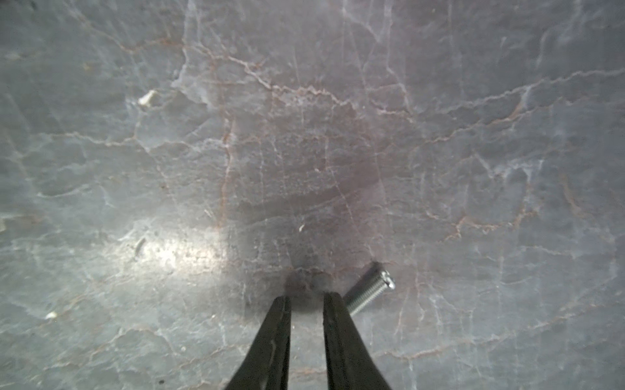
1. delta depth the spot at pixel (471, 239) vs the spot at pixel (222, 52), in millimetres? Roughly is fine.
29
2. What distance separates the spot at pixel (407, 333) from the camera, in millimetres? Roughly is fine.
114
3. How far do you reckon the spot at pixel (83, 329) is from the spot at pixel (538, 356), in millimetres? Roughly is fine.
239
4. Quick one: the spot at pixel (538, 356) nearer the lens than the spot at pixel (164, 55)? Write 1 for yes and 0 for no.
0
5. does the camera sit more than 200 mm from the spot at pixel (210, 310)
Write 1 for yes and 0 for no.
0
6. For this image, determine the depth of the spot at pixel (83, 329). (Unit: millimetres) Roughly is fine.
94
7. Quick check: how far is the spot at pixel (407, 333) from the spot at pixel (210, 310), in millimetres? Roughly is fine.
99
